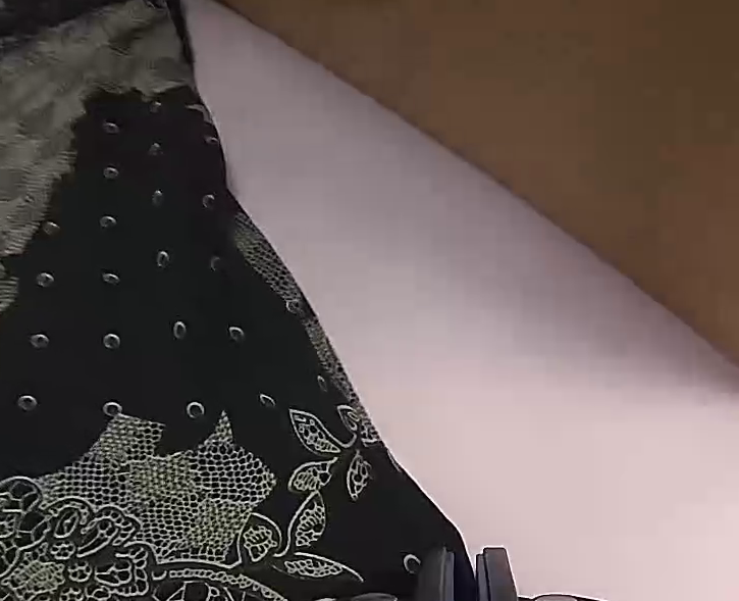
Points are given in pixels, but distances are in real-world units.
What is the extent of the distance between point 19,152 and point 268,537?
15.5cm

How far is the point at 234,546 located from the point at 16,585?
50mm

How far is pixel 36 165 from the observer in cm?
22.3

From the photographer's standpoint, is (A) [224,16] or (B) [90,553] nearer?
(B) [90,553]

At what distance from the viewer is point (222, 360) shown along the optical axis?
18.2 cm

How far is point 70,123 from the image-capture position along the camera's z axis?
0.774ft

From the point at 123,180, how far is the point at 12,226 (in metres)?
0.036

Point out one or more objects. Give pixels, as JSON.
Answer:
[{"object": "big cardboard box", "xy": [634, 11]}]

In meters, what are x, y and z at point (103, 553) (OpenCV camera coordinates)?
(-0.058, 0.052, 0.148)

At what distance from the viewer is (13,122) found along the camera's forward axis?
238mm

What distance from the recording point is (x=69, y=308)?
188 mm

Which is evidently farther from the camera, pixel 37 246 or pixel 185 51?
pixel 185 51

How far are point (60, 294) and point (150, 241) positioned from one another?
2.9cm

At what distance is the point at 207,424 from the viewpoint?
171 mm

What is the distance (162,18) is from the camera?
0.276 meters

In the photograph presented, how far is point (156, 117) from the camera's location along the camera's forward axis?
23.8 centimetres

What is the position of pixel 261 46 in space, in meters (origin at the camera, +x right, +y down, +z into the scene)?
(-0.042, -0.095, 0.270)

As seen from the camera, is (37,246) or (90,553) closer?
(90,553)
